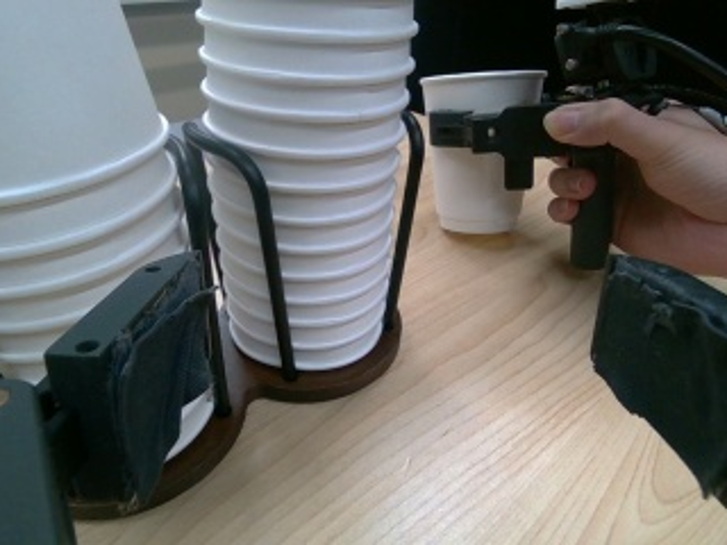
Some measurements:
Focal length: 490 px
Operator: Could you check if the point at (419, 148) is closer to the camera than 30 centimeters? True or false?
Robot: True.
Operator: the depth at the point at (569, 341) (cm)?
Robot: About 29.4 centimeters.
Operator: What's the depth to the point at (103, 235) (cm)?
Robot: About 14.2 centimeters.
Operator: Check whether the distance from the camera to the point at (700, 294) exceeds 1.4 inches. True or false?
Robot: True.
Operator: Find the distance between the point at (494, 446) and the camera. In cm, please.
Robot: About 23.2 centimeters.
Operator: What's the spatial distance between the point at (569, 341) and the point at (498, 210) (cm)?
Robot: About 11.1 centimeters.
